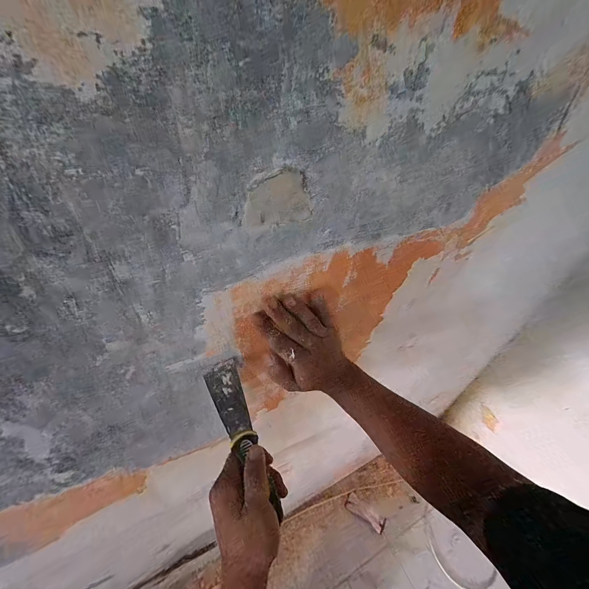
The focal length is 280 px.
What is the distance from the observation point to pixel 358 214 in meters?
0.275

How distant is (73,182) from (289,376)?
0.268 m

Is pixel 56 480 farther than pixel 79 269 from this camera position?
Yes

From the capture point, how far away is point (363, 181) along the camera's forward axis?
25.0 centimetres

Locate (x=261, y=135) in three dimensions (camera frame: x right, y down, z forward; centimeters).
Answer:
(-2.2, -10.6, 18.5)

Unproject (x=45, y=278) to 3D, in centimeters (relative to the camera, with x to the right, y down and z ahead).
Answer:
(-16.3, -1.0, 18.2)

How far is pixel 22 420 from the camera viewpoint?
25.0cm

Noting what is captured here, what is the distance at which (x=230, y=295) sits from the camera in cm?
26.7

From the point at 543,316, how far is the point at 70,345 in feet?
2.822

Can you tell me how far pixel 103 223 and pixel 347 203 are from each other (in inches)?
7.62

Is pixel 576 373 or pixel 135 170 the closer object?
pixel 135 170

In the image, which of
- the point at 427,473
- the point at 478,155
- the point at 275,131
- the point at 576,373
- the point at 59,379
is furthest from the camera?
the point at 576,373

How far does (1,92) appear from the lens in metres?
0.124

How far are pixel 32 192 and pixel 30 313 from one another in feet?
0.298

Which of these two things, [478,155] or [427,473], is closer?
[478,155]

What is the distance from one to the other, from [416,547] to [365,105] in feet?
5.064

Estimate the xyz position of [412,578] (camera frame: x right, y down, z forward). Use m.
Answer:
(0.453, 1.095, 1.073)

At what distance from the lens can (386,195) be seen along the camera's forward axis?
27.6 cm

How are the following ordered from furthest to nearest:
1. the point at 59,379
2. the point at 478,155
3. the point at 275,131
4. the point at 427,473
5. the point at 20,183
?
the point at 427,473
the point at 478,155
the point at 59,379
the point at 275,131
the point at 20,183

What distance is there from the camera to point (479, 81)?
23.7 centimetres

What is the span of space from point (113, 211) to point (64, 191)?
0.081ft

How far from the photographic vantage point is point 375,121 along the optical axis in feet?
0.716

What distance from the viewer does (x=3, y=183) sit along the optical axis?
0.471ft
